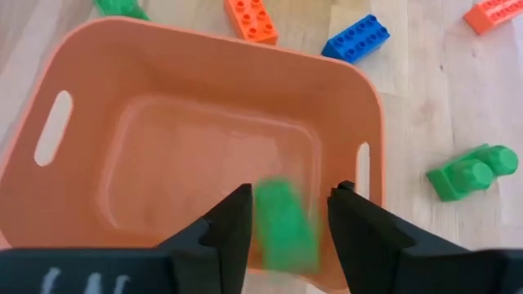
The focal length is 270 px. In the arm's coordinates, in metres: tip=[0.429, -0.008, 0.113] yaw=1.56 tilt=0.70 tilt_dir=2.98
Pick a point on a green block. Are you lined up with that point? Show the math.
Green block: pixel (469, 172)
Going straight down, the gripper lands at: (257, 216)
Offset right in the image ≈ 0.173 m
Offset up in the image ≈ 0.034 m
Image right, in the arm's axes = (cos(yaw), sin(yaw)) = (cos(1.56), sin(1.56)) = (0.011, 1.000)
Image up, in the arm's axes = (-sin(yaw), cos(yaw)) = (-1.000, 0.011)
Move = offset right · image right + offset up · image up = 0.173 · (0.011, 1.000) + 0.034 · (-1.000, 0.011) = (-0.032, 0.173) m
Target = tip + move = (0.429, -0.008) + (-0.032, 0.173) = (0.397, 0.165) m
Length of the move = √((-0.032)² + 0.173²) = 0.176 m
Lined up (within 0.02 m)? 0.176 ≥ 0.02, so no
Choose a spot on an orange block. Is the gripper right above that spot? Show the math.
Orange block: pixel (255, 28)
Going straight down, the gripper lands at: (257, 216)
Offset right in the image ≈ -0.006 m
Offset up in the image ≈ 0.168 m
Image right, in the arm's axes = (cos(yaw), sin(yaw)) = (cos(1.56), sin(1.56)) = (0.011, 1.000)
Image up, in the arm's axes = (-sin(yaw), cos(yaw)) = (-1.000, 0.011)
Move = offset right · image right + offset up · image up = -0.006 · (0.011, 1.000) + 0.168 · (-1.000, 0.011) = (-0.168, -0.004) m
Target = tip + move = (0.429, -0.008) + (-0.168, -0.004) = (0.261, -0.012) m
Length of the move = √((-0.168)² + (-0.004)²) = 0.168 m
Lined up (within 0.02 m)? 0.168 ≥ 0.02, so no
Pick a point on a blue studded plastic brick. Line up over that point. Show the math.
Blue studded plastic brick: pixel (353, 44)
Going straight down, the gripper lands at: (257, 216)
Offset right in the image ≈ 0.091 m
Offset up in the image ≈ 0.162 m
Image right, in the arm's axes = (cos(yaw), sin(yaw)) = (cos(1.56), sin(1.56)) = (0.011, 1.000)
Image up, in the arm's axes = (-sin(yaw), cos(yaw)) = (-1.000, 0.011)
Move = offset right · image right + offset up · image up = 0.091 · (0.011, 1.000) + 0.162 · (-1.000, 0.011) = (-0.161, 0.093) m
Target = tip + move = (0.429, -0.008) + (-0.161, 0.093) = (0.268, 0.085) m
Length of the move = √((-0.161)² + 0.093²) = 0.186 m
Lined up before the move (within 0.02 m)? 0.186 ≥ 0.02, so no
